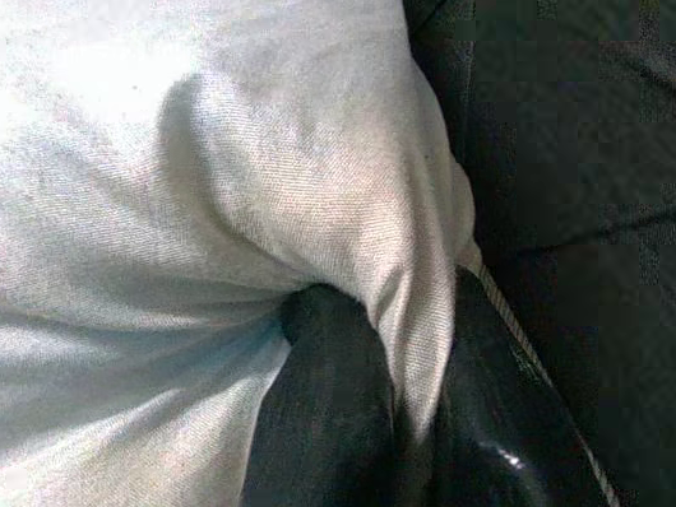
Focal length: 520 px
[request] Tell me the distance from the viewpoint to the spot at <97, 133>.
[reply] Approx. 7.5 cm.
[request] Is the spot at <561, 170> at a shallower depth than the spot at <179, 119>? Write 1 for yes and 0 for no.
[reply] 0
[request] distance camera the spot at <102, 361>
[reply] Approx. 8.5 cm.
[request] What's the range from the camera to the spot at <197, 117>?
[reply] Approx. 7.3 cm.
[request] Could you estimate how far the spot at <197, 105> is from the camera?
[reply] Approx. 7.3 cm.
